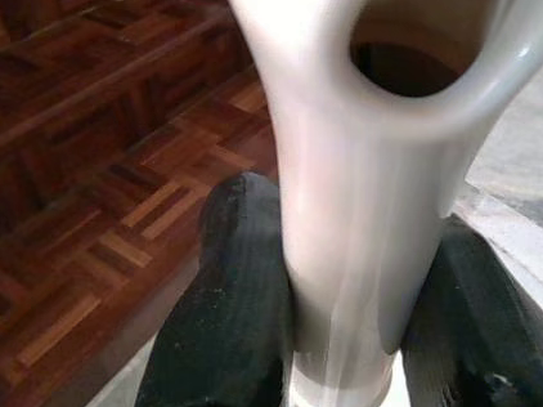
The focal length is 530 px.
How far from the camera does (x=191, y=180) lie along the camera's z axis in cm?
90.4

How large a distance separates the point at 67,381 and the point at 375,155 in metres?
0.723

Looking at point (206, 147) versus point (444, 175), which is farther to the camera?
point (206, 147)

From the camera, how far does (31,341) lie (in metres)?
0.713

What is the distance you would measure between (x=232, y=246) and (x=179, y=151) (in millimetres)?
904

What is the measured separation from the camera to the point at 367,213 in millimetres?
58

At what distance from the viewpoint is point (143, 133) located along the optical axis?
970 mm

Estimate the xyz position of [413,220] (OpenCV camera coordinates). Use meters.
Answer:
(0.016, 0.002, 0.059)

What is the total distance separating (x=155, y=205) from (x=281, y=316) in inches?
32.45

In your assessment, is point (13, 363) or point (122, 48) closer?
point (13, 363)

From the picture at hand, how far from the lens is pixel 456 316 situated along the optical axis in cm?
6.6

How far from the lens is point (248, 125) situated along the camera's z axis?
100.8cm

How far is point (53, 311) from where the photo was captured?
746 millimetres

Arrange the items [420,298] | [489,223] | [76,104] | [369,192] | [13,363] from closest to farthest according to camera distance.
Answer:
[369,192] < [420,298] < [13,363] < [76,104] < [489,223]

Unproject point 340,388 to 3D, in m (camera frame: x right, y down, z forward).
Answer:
(0.012, 0.032, 0.091)

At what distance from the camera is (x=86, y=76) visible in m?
0.864

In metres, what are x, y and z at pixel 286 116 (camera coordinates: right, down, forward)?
(0.002, -0.009, 0.055)

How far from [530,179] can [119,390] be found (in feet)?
3.070

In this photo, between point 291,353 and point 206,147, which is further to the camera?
point 206,147

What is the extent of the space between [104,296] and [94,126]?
0.290m

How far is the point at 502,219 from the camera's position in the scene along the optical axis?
1.051 metres

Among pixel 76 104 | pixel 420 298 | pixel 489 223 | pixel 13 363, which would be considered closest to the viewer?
pixel 420 298

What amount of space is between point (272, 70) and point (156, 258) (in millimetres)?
772
